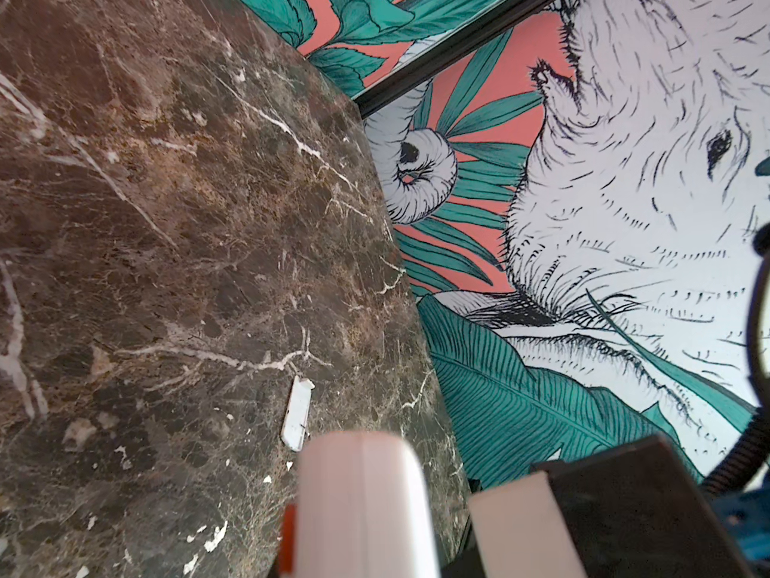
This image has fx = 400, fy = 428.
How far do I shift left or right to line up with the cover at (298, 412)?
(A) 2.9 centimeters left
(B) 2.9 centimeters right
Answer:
(A) 2.9 centimeters left
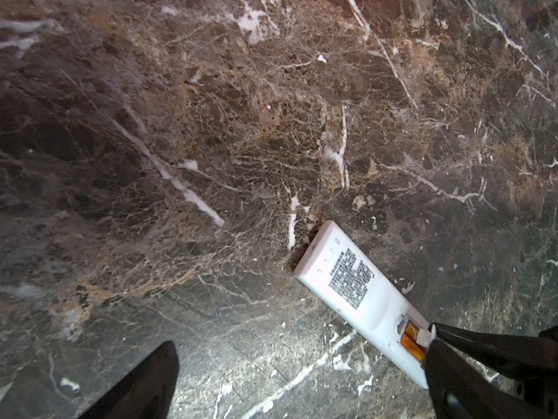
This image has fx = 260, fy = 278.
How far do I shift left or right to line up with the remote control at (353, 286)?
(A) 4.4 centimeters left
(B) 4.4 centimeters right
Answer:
(B) 4.4 centimeters right
